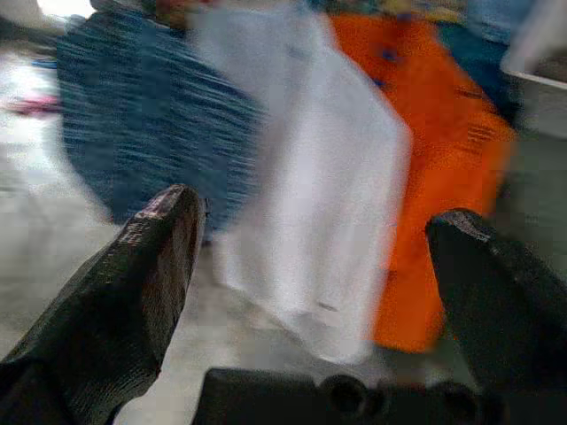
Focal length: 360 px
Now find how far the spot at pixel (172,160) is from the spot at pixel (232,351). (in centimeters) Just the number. 59.2
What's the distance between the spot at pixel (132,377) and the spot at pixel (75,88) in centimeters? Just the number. 57.1
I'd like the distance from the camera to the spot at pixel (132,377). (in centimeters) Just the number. 6.9
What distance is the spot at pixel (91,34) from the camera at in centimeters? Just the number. 46.2
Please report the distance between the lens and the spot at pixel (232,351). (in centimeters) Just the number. 90.9
